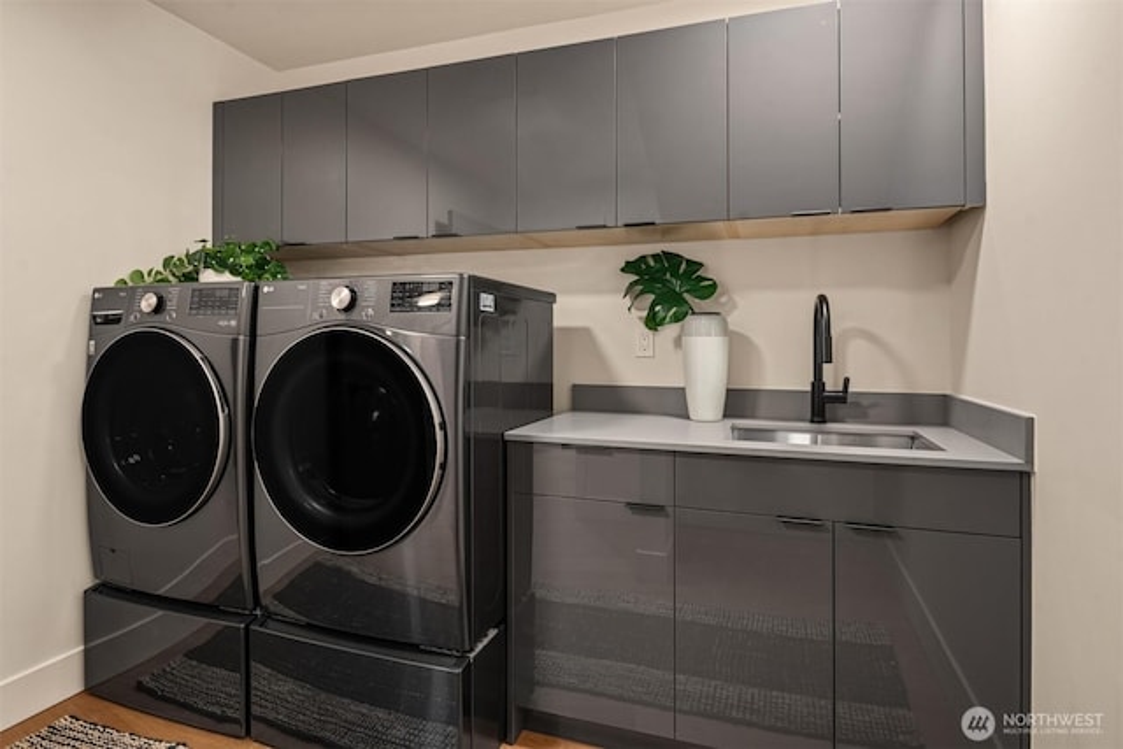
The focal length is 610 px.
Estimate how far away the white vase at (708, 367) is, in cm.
217.2
